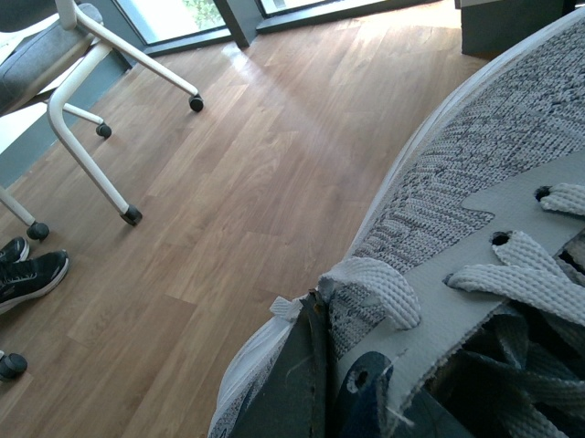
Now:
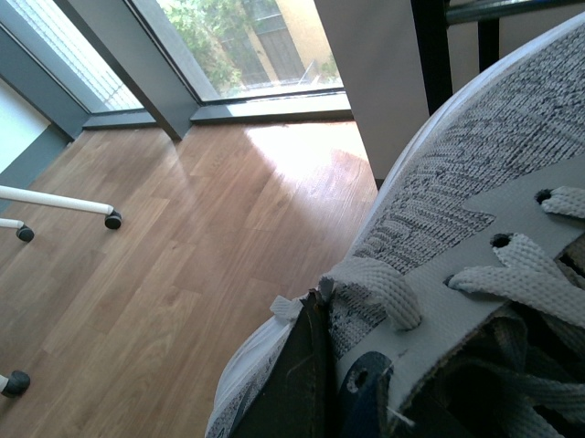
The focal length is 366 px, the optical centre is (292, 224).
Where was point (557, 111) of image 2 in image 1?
on the gripper
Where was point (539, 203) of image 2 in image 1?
on the gripper
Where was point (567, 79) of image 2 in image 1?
on the gripper
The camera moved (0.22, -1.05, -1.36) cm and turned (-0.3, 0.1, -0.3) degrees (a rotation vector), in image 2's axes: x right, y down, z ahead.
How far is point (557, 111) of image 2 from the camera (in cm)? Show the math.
Same point in image 1: it moves with the camera, so can't triangulate
Estimated depth ≈ 8.9 cm
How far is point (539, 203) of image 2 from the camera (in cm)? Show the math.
Same point in image 1: it moves with the camera, so can't triangulate
Estimated depth ≈ 7.7 cm
